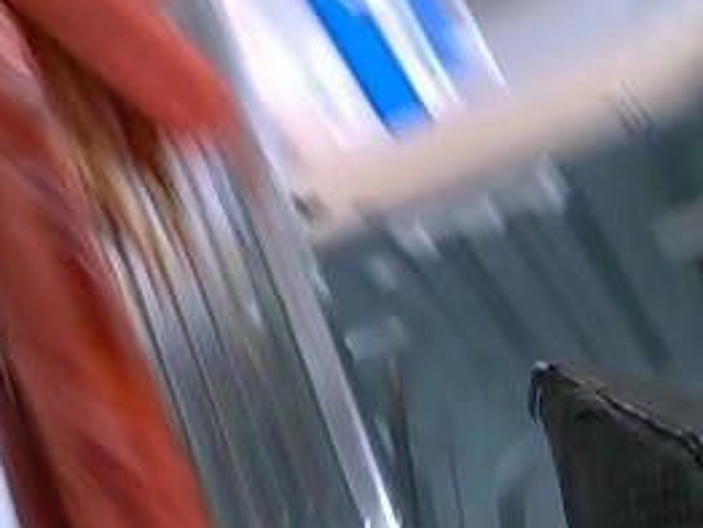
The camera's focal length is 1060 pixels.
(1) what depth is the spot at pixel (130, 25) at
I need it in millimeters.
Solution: Estimated at 179 millimeters.
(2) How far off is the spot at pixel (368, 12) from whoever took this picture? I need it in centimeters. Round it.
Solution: Looks like 51 centimeters.
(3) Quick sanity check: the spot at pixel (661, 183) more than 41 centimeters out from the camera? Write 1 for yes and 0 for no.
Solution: 0
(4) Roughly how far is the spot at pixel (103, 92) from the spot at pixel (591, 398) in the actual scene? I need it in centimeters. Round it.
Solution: Somewhere around 12 centimeters.
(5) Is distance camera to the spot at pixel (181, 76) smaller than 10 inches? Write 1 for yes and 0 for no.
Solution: 1
